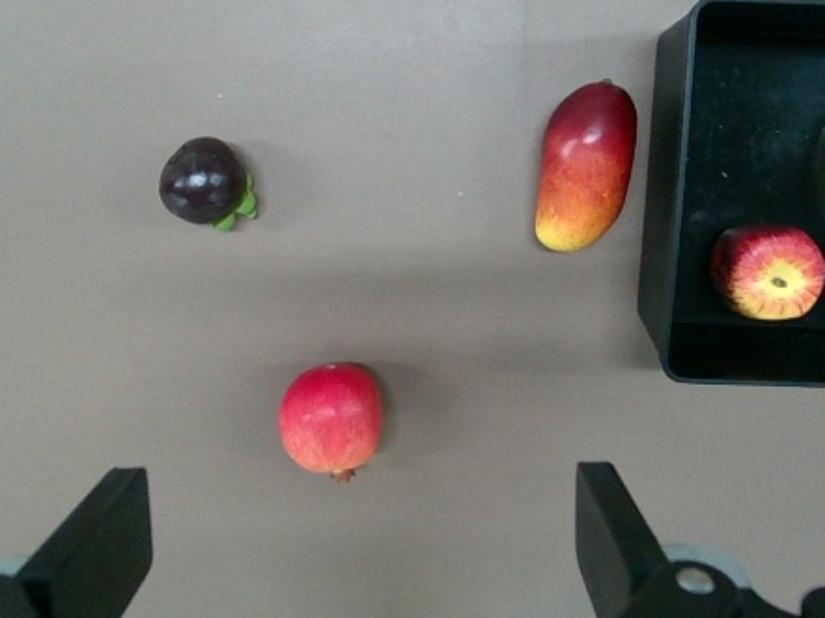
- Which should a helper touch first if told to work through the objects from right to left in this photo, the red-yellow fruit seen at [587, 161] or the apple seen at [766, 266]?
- the apple
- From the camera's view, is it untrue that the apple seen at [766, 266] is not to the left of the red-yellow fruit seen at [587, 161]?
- no
